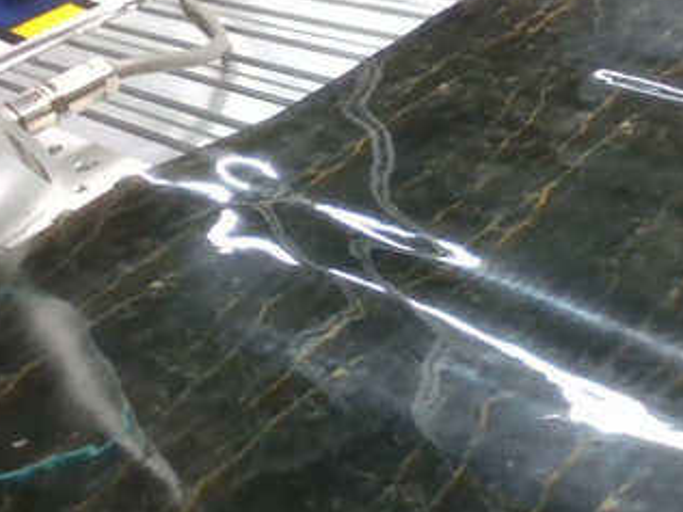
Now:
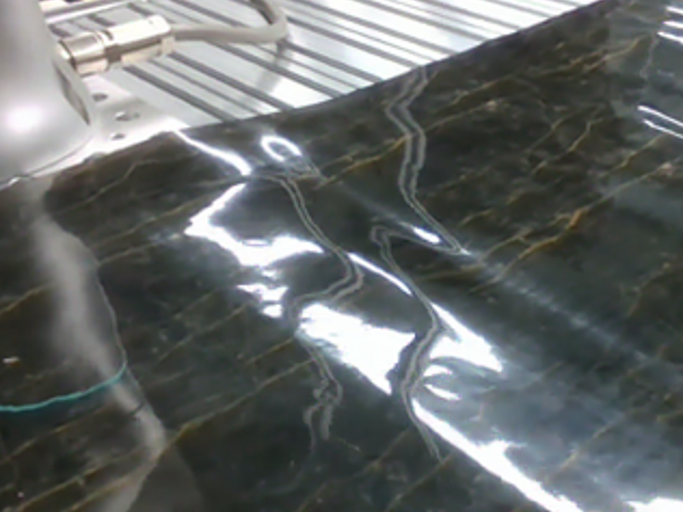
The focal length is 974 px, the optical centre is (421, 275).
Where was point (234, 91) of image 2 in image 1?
[188, 117]
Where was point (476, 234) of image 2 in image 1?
[451, 229]
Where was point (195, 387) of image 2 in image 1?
[204, 440]
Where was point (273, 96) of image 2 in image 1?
[228, 115]
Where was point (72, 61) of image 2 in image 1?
[21, 121]
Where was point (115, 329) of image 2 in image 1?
[119, 388]
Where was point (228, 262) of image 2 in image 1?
[213, 302]
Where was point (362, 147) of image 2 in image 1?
[324, 156]
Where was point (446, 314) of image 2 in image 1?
[434, 320]
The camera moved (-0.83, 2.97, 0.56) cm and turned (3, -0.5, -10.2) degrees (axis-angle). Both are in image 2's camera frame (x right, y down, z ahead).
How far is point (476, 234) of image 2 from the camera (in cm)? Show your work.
Same point in image 1: (451, 229)
Lens distortion: small
Without the rotation = (451, 229) rotated by (-3, 0.5, 10.2) degrees = (463, 287)
Parallax in y = 287 − 234 = 53 px
Pixels from centre = 287 − 275 = 12 px
Depth = (focal length × move down − pixels from centre × move ahead) / parallax = (974 × 2.97 − 12 × 0.56) / 53 = (2892.78 − 6.72) / 53 = 2886.06 / 53 = 54.5 cm
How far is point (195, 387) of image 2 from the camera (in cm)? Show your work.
Same point in image 1: (204, 440)
Lens distortion: small
Without the rotation = (204, 440) rotated by (-3, 0.5, 10.2) degrees = (180, 452)
Parallax in y = 452 − 387 = 65 px
Pixels from centre = 452 − 275 = 177 px
Depth = (focal length × move down − pixels from centre × move ahead) / parallax = (974 × 2.97 − 177 × 0.56) / 65 = (2892.78 − 99.12) / 65 = 2793.66 / 65 = 43.0 cm
